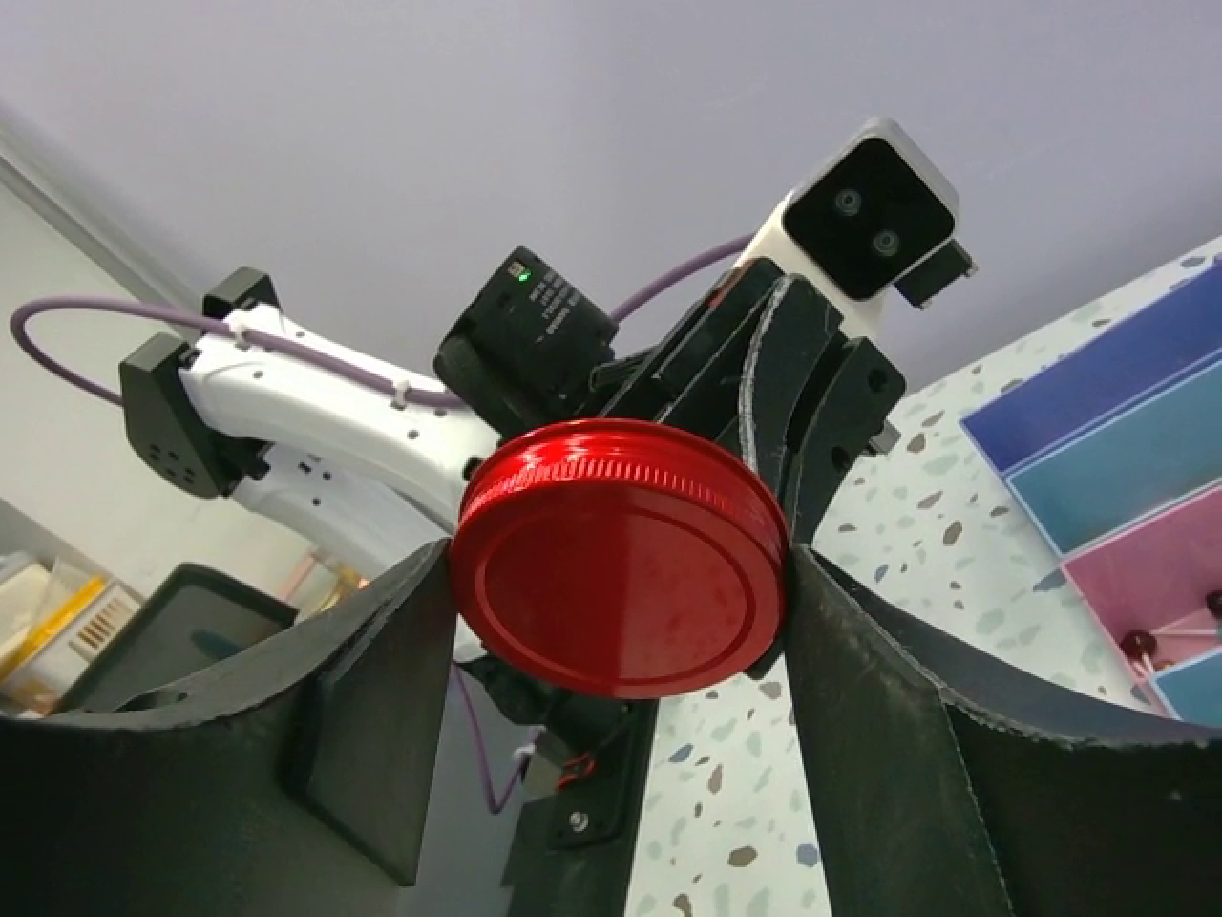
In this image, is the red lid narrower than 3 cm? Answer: No.
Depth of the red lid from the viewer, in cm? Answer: 12.8 cm.
